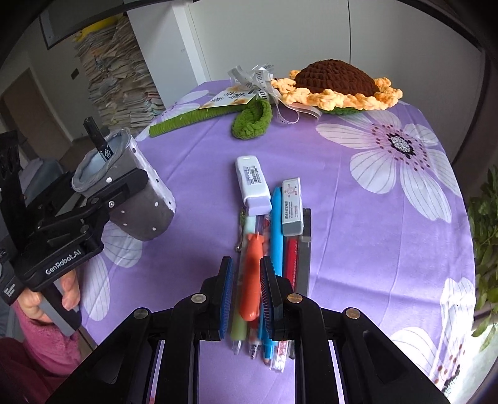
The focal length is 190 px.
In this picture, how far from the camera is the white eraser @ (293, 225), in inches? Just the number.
5.8
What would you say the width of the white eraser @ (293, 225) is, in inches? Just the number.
0.7
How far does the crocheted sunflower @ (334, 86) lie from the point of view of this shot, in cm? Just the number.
19.4
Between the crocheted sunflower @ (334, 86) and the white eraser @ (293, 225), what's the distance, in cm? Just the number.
20.0
